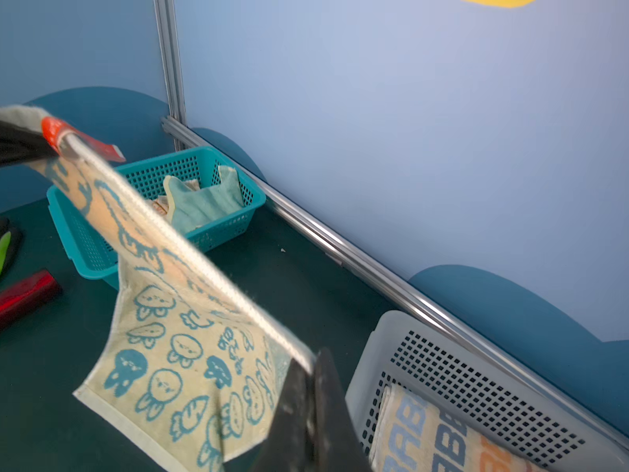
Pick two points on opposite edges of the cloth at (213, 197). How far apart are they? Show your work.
Physical span ≈ 16.7 cm
Endpoints: (168, 206), (240, 192)
Apparent span = sqrt((240 - 168)^2 + (206 - 192)^2) = 73 px
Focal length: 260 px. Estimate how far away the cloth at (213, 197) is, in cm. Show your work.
Distance = focal length * physical span / apparent span = 260 * 16.7 / 73 = 59.5 cm
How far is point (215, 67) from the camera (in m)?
0.633
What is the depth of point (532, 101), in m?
0.315
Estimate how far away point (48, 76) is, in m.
0.566
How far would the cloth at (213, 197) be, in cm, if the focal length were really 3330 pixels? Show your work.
Distance = focal length * physical span / apparent span = 3330 * 16.7 / 73 = 761.8 cm
